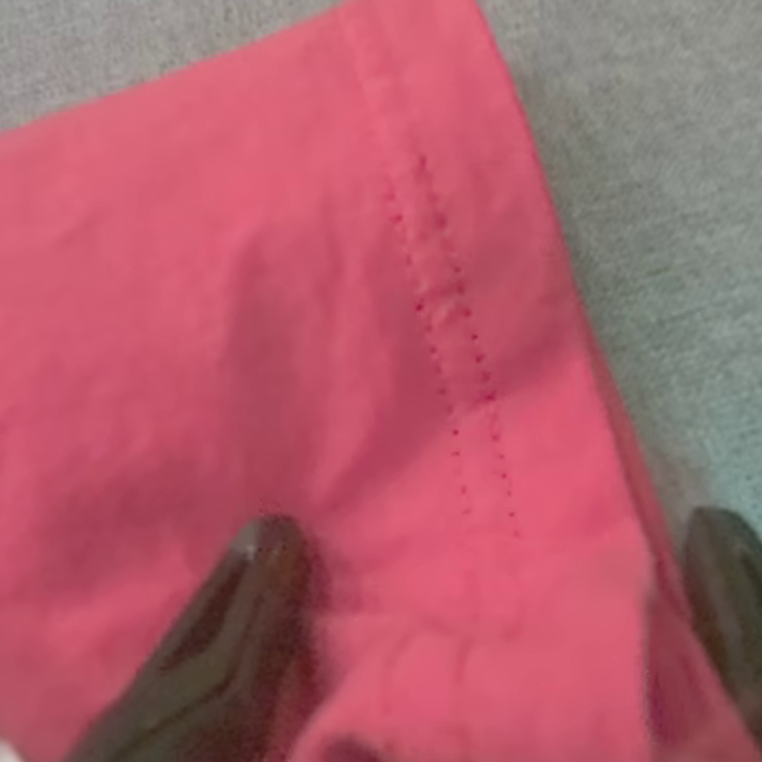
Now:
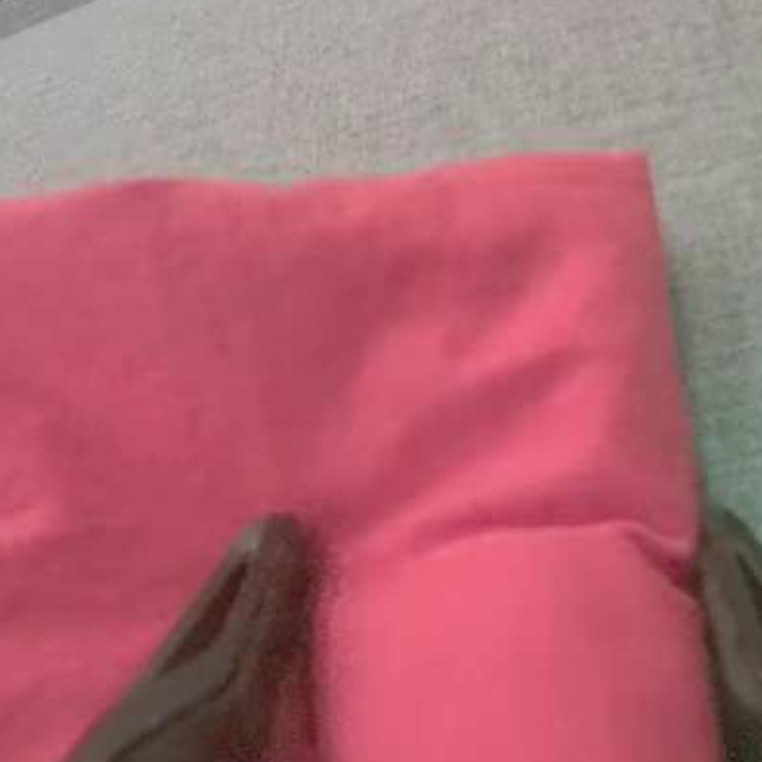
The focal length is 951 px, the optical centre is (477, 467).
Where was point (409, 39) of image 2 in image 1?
out of view
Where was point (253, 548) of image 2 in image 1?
moved
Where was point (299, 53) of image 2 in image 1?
out of view
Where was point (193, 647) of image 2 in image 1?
on the gripper
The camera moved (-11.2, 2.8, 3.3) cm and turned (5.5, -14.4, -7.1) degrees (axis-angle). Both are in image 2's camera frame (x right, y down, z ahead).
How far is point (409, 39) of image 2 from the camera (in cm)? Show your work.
Match in image 1: out of view, so can't triangulate
Depth by eye ≈ 17.4 cm
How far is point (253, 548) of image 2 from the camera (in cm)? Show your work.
Match in image 1: it moved, so can't triangulate
Depth by eye ≈ 9.9 cm
